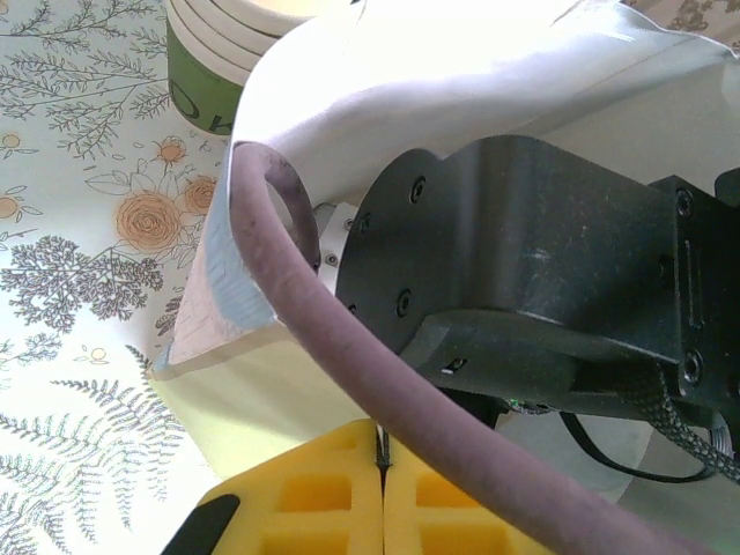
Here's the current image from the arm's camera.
i need the depth for the point at (698, 332)
No need to be exact.
=> Roughly 97mm
Judging by depth only, is the point at (189, 113) nearer to the viewer than the point at (604, 222)? Reply YES or NO.
=> NO
Could you estimate how far the point at (518, 320) is from the camera? No need to be exact.
=> Roughly 83mm
Check whether the distance from the camera to the point at (163, 148) is below 700mm. Reply YES or NO.
=> YES
What depth does the camera see the point at (163, 57) at? No need to be exact.
=> Roughly 328mm
